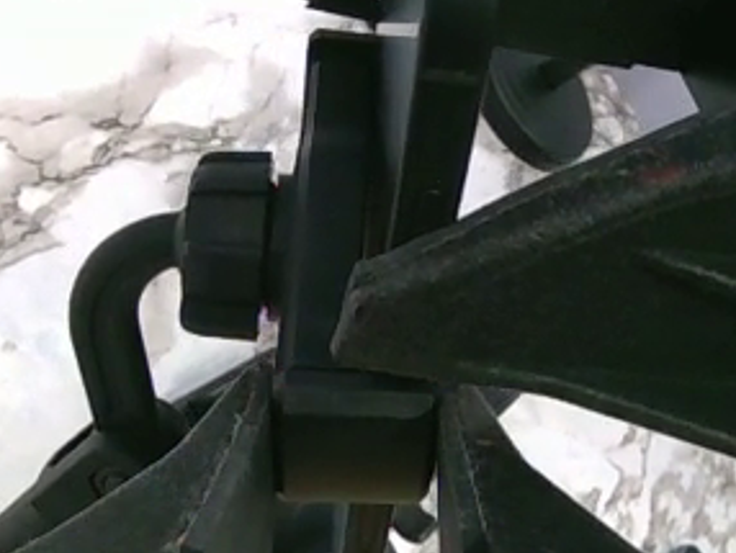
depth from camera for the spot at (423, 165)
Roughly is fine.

4 inches

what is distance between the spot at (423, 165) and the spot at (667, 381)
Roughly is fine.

2 inches

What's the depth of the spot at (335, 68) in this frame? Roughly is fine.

6 inches

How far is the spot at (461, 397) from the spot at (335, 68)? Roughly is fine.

2 inches

